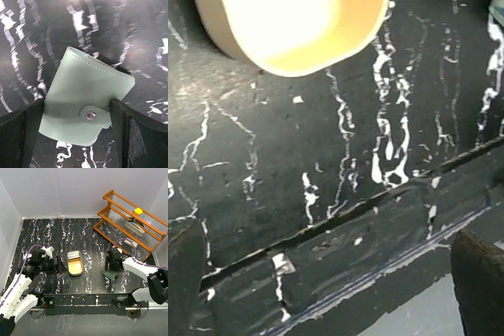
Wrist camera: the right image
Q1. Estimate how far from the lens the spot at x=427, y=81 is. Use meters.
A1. 0.369 meters

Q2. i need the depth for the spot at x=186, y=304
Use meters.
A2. 0.129 meters

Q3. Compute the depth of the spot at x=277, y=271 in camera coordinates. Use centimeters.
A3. 33.6 centimeters

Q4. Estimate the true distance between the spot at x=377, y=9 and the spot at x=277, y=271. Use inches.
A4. 7.6 inches

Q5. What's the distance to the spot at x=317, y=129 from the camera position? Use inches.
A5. 12.4 inches

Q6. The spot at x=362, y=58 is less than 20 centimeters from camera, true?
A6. No

